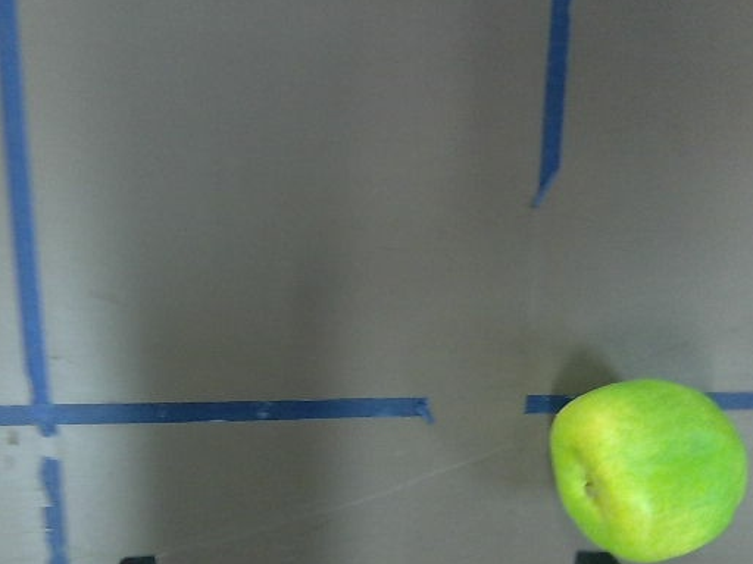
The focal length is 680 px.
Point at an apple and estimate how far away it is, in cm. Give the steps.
Position in the image: (649, 454)
Edge pixels: (622, 381), (679, 554)
Size in the image = sqrt((679 - 622)^2 + (554 - 381)^2) = 182 px
True size: about 7.9 cm
Depth = focal length * true size / size in the image = 680 * 7.9 / 182 = 29.5 cm
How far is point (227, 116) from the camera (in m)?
0.306
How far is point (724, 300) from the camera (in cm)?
34.8
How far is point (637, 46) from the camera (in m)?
0.318
